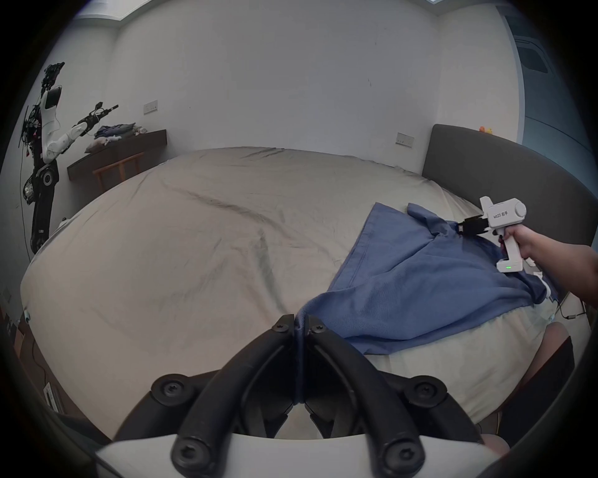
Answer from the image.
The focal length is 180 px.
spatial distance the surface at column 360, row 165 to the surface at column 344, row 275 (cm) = 96.3
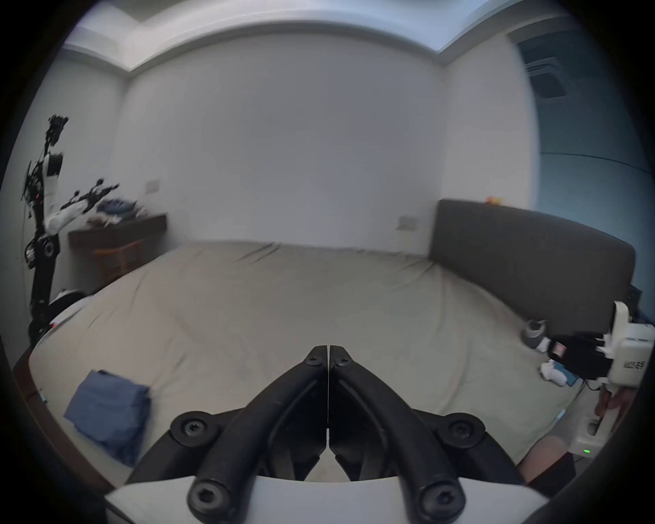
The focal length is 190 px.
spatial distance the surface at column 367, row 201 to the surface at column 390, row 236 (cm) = 33.5
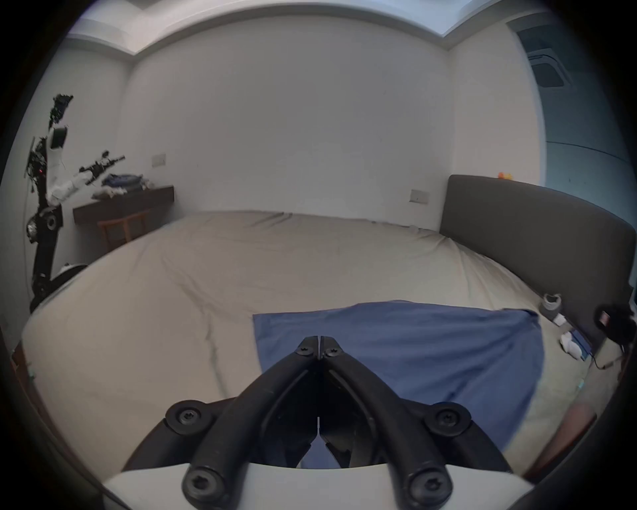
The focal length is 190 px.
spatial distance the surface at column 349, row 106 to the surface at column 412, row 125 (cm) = 50.2
